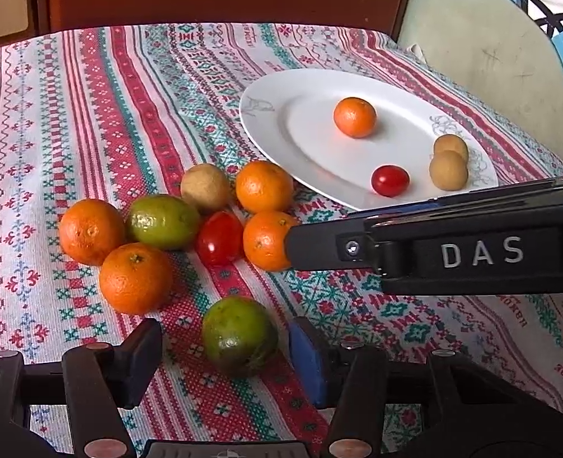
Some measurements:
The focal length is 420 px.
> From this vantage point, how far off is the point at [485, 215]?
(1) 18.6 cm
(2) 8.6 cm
(2) 8.6 cm
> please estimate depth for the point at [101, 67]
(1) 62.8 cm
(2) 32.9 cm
(2) 32.9 cm
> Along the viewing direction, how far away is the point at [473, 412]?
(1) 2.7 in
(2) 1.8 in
(1) 2.7 in
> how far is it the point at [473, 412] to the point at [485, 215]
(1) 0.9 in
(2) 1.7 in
(2) 1.7 in
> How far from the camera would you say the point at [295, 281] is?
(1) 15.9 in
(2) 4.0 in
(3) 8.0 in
(3) 8.0 in
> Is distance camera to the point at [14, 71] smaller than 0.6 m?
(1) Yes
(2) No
(1) Yes
